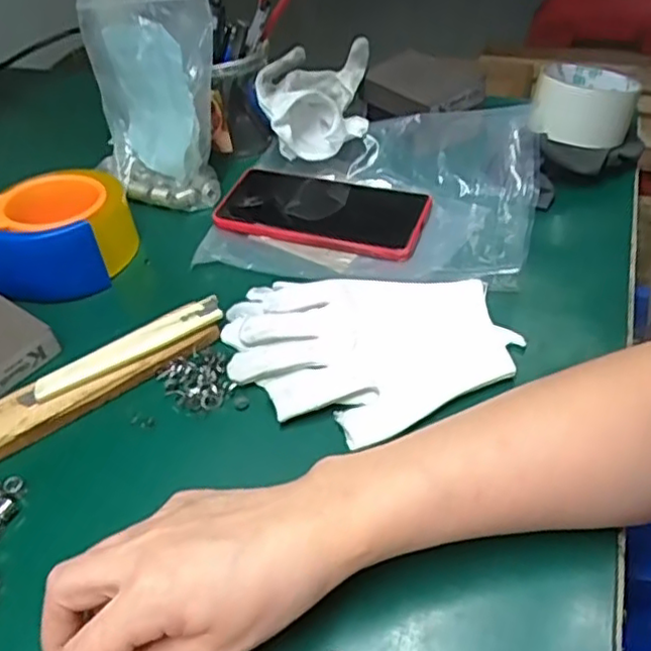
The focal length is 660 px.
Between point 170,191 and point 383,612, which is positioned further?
point 170,191

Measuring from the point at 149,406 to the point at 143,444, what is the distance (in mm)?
27

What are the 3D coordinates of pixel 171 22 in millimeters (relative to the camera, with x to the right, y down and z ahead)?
(-122, -239, 523)

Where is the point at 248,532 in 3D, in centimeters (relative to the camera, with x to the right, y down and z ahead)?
(-3.3, 8.8, 28.3)

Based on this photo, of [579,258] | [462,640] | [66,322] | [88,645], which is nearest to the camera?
[88,645]

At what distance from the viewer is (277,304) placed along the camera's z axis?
0.452 m

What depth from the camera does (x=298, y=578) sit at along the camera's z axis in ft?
0.908

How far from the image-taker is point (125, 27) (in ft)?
1.818

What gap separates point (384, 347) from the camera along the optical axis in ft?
1.378

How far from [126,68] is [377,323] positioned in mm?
333

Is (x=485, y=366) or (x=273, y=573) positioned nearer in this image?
(x=273, y=573)

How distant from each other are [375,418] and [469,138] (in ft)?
0.893

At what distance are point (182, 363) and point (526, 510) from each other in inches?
9.19

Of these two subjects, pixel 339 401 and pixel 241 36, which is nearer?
pixel 339 401

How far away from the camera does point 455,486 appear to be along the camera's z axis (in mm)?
298

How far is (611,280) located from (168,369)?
0.364 meters

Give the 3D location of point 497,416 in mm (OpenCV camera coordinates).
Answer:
(82, 44, 320)

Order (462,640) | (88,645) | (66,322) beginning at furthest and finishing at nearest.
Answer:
1. (66,322)
2. (462,640)
3. (88,645)

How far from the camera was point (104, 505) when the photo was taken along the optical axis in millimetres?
373

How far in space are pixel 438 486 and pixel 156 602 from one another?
0.417 ft

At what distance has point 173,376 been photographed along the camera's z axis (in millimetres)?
429

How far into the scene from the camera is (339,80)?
60.3 cm

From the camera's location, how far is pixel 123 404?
0.420 metres
